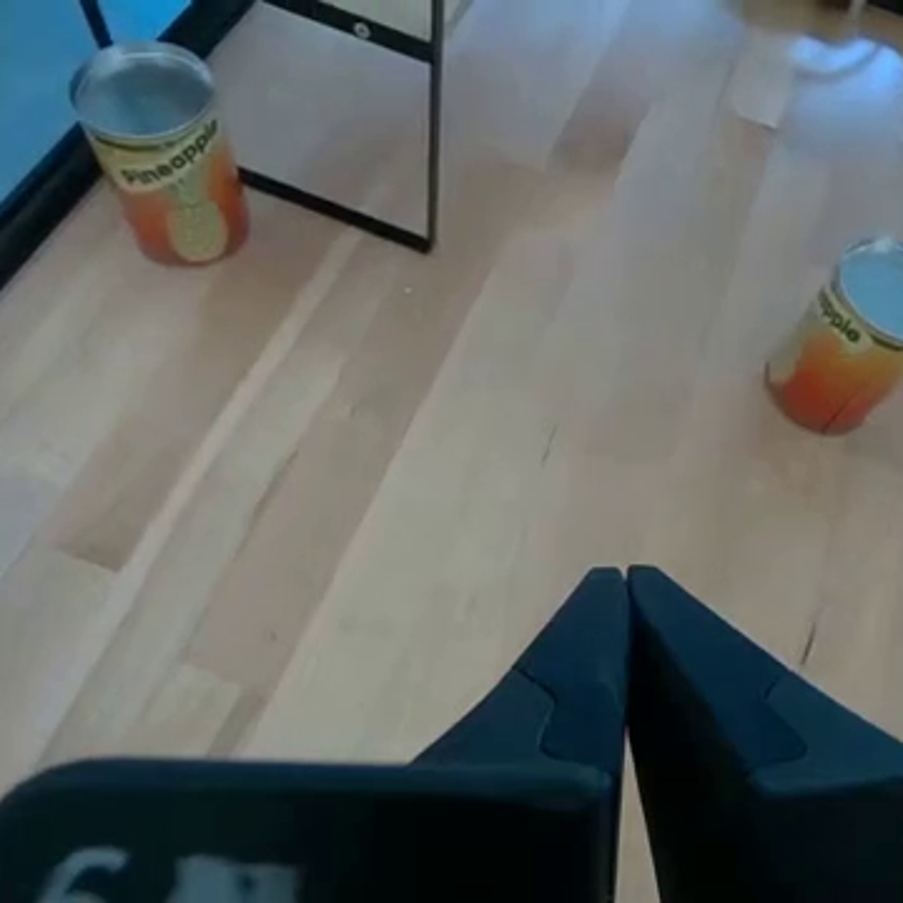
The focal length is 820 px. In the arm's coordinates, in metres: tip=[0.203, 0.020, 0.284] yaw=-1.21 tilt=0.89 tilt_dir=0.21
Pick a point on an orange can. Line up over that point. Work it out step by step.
Orange can: pixel (881, 314)
Spot straight below the gripper: (447, 832)
Gap right in the picture ≈ 0.193 m
Gap up in the picture ≈ 0.224 m
Picture right, in the arm's axes = (cos(yaw), sin(yaw)) = (cos(-1.21), sin(-1.21)) = (0.353, -0.936)
Picture up, in the arm's axes = (-sin(yaw), cos(yaw)) = (0.936, 0.353)
Move = gap right * picture right + gap up * picture up = 0.193 * (0.353, -0.936) + 0.224 * (0.936, 0.353) = (0.278, -0.102) m
Goal = tip + move = (0.203, 0.020) + (0.278, -0.102) = (0.481, -0.082) m
Distance to move = sqrt(0.278^2 + (-0.102)^2) = 0.296 m
Lined up to begin with (within 0.02 m)? 0.296 >= 0.02, so no
